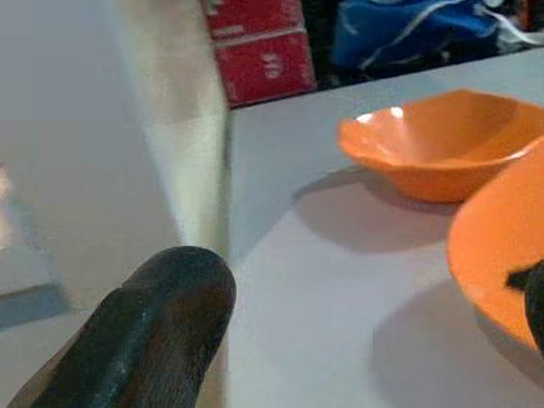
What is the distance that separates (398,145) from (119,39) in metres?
0.301

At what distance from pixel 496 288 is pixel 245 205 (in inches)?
12.68

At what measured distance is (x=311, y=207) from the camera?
50.7cm

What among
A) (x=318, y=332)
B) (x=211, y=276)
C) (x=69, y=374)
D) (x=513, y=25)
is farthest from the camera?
(x=513, y=25)

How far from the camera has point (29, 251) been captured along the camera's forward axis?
15.13 inches

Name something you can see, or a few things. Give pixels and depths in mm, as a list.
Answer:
- blue bag (417,22): 925 mm

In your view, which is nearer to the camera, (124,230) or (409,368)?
(409,368)

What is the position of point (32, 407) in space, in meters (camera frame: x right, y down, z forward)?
(-0.026, 0.023, 0.062)

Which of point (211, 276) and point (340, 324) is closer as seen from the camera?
point (211, 276)

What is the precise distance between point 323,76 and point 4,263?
733 mm

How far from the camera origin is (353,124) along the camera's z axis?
0.523 m

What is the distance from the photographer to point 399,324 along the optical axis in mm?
326

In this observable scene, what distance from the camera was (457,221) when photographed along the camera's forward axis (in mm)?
293

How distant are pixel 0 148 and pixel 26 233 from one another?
0.199 ft

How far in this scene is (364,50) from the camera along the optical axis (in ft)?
3.223

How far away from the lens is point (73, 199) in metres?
0.368

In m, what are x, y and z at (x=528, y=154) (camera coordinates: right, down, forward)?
(0.159, -0.030, 0.316)

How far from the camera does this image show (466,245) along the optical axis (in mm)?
280
